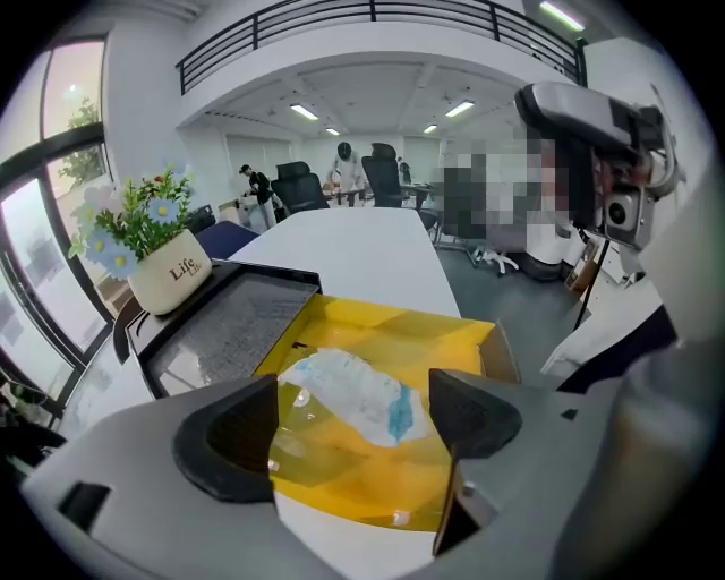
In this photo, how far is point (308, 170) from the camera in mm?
1433

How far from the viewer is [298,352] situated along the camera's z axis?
0.201 meters

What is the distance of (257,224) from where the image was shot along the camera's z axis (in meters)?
3.279

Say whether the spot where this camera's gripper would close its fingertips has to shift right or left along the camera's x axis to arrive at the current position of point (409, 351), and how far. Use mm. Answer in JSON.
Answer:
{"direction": "right", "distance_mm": 53}

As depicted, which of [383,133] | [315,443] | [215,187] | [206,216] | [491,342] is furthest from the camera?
[383,133]

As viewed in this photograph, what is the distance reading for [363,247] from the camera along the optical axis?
43.8 cm

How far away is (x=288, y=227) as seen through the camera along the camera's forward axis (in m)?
0.636

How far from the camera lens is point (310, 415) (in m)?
0.142

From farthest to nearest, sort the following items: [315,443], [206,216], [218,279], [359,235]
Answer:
1. [206,216]
2. [359,235]
3. [218,279]
4. [315,443]

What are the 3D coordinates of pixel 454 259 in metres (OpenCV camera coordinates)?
(1.139, -0.356, 1.858)

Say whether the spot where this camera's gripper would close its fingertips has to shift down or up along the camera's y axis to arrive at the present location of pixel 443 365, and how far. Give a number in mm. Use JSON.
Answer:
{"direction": "down", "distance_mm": 35}

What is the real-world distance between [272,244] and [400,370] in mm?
523

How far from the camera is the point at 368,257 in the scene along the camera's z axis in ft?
1.288

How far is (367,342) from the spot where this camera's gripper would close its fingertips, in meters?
0.101

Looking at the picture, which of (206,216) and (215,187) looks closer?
(206,216)

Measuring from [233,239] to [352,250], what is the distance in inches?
21.15

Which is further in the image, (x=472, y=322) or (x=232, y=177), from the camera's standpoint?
(x=232, y=177)

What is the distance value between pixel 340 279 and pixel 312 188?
1554 millimetres

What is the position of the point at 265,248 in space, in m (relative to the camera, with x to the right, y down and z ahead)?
(-0.291, -0.129, 0.487)

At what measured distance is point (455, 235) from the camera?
1.378 metres

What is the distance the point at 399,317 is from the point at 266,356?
0.150 meters

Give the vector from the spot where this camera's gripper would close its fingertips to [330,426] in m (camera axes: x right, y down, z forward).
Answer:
(-0.035, 0.076, 0.024)

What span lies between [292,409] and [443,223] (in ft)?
5.767

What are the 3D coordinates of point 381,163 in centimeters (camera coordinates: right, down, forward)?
(20.8, -117.9, 137.4)

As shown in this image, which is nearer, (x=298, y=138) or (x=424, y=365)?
(x=424, y=365)

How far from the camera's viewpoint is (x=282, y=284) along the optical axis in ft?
0.708

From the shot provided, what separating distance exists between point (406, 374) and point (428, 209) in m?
1.982
